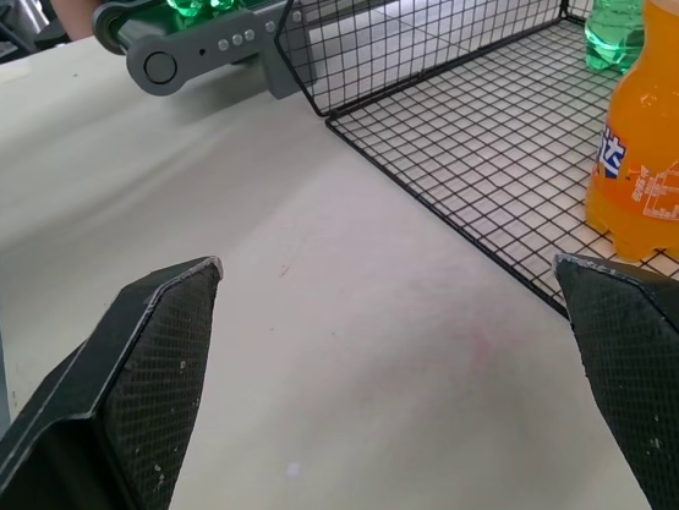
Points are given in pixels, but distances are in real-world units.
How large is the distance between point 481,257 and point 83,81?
452 millimetres

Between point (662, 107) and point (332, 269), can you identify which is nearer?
point (662, 107)

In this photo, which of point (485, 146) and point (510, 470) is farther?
point (485, 146)

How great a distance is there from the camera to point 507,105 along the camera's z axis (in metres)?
0.35

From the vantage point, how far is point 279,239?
28.3 centimetres

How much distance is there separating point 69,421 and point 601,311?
0.274 ft

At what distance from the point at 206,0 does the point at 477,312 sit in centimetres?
30.4

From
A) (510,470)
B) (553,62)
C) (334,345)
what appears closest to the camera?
(510,470)

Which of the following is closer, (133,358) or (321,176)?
(133,358)

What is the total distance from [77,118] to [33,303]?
0.23 metres

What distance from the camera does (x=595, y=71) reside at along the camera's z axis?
36.9cm

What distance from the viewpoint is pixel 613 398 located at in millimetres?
80

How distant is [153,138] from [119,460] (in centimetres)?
36.9

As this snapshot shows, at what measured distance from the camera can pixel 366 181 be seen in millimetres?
310

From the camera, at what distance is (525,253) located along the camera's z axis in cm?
25.1

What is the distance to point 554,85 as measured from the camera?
1.193 ft

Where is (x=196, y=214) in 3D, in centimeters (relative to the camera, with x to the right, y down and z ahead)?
(-9.2, -2.6, 31.1)

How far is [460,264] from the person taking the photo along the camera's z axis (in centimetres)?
25.1

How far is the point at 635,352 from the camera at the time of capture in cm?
7.4

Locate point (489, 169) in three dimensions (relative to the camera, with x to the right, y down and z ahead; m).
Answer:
(0.096, -0.055, 0.304)

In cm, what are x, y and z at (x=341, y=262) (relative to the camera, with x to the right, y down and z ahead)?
(0.1, 0.4, 26.4)

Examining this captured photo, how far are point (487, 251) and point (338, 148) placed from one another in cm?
14.0

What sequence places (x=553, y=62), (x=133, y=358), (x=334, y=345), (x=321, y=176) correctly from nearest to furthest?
(x=133, y=358), (x=334, y=345), (x=321, y=176), (x=553, y=62)
